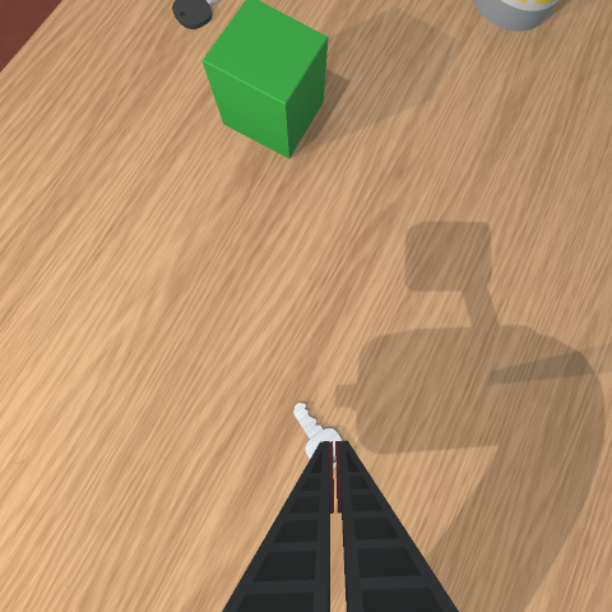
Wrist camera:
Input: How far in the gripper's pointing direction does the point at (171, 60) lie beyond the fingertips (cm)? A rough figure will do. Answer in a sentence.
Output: The fingertips would come level with the point at (171, 60) after a forward move of 9 centimeters.
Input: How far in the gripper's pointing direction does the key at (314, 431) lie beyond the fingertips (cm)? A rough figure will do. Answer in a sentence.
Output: The fingertips would come level with the key at (314, 431) after a forward move of 5 centimeters.
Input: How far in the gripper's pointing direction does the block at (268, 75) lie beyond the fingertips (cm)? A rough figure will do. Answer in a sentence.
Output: The fingertips would come level with the block at (268, 75) after a forward move of 4 centimeters.
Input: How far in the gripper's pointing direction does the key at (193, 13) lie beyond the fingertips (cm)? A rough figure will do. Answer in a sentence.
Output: The fingertips would come level with the key at (193, 13) after a forward move of 10 centimeters.
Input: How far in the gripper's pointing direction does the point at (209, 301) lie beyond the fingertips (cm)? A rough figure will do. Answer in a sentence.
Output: The fingertips would come level with the point at (209, 301) after a forward move of 6 centimeters.
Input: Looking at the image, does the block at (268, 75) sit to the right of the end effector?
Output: Nope
